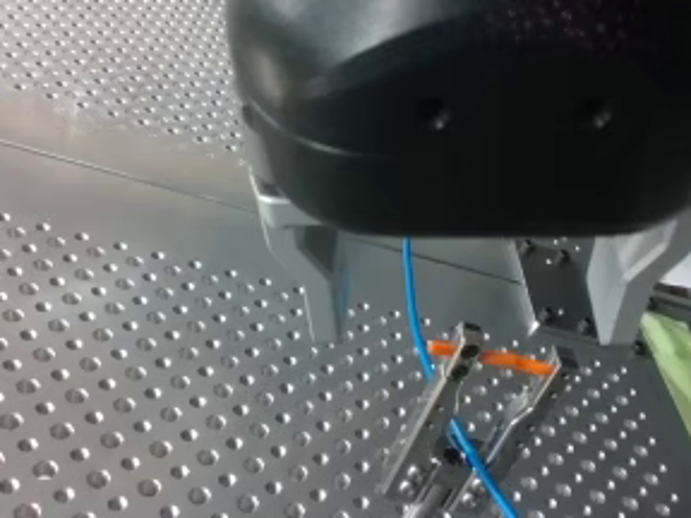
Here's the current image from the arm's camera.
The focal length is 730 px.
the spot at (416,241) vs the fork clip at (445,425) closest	the fork clip at (445,425)
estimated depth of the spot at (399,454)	198 mm
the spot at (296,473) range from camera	334 mm
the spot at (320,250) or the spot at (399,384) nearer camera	the spot at (320,250)
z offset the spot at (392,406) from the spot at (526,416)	194 mm
